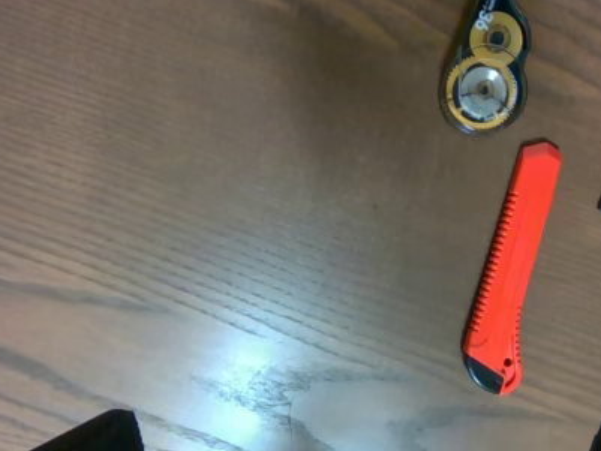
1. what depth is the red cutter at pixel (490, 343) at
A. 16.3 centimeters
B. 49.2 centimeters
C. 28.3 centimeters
C. 28.3 centimeters
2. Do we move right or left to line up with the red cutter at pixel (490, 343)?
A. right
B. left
A. right
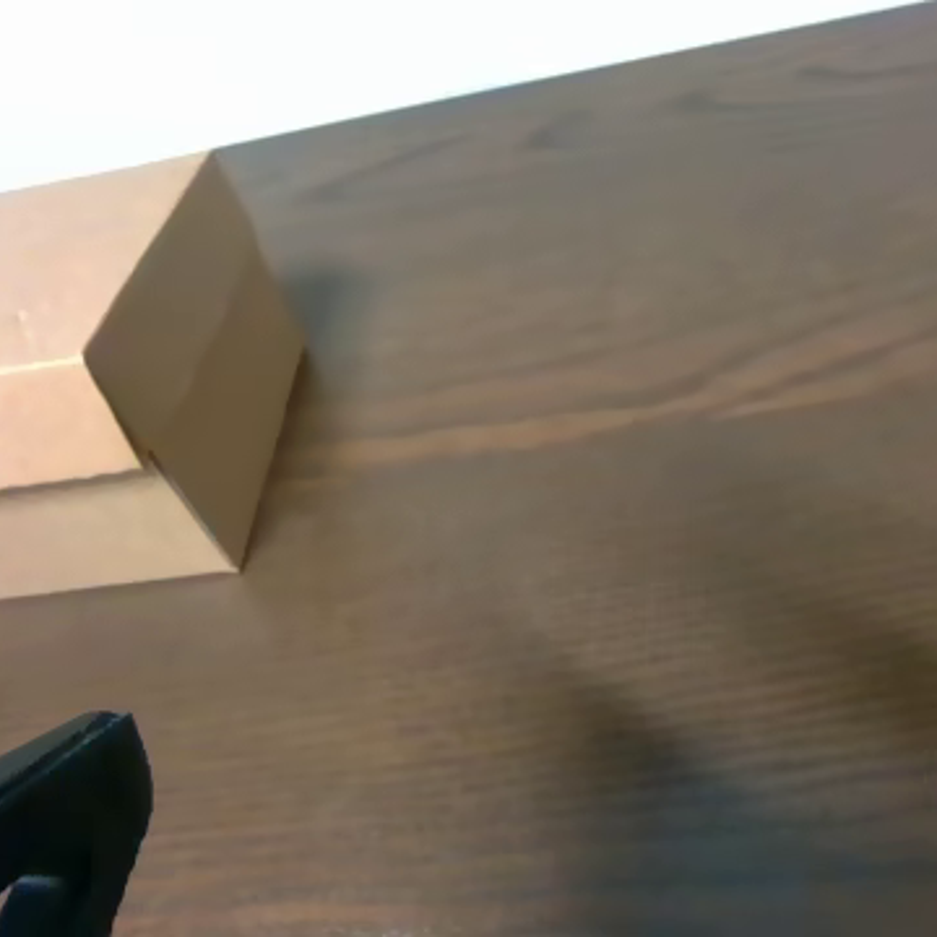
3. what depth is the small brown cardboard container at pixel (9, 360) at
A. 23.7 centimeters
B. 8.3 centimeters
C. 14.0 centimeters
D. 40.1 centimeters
A. 23.7 centimeters
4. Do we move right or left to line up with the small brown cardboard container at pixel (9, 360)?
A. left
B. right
A. left
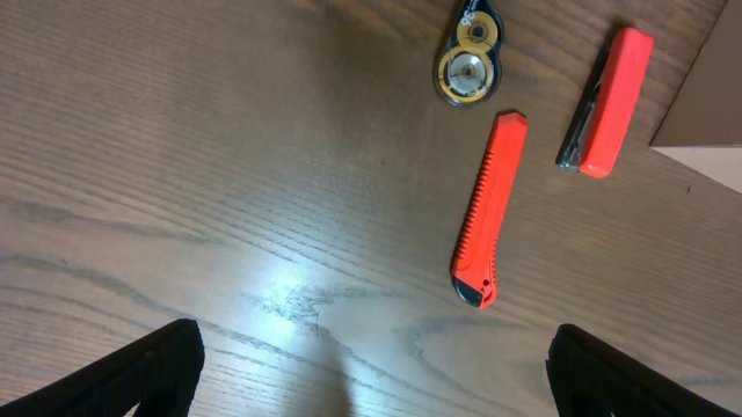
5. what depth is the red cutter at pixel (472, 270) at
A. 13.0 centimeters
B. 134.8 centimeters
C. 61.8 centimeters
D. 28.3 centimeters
D. 28.3 centimeters
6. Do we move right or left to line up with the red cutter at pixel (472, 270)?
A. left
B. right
B. right
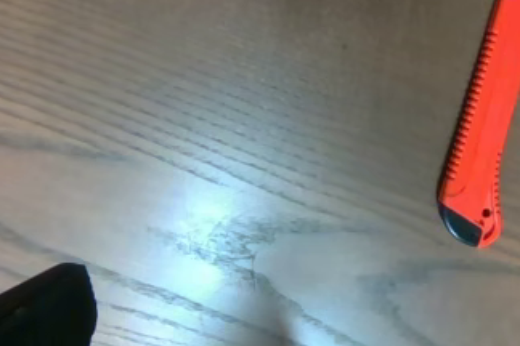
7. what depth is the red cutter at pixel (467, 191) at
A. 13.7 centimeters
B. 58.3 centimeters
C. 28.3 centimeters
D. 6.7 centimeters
C. 28.3 centimeters
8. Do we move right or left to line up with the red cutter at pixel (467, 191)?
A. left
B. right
B. right
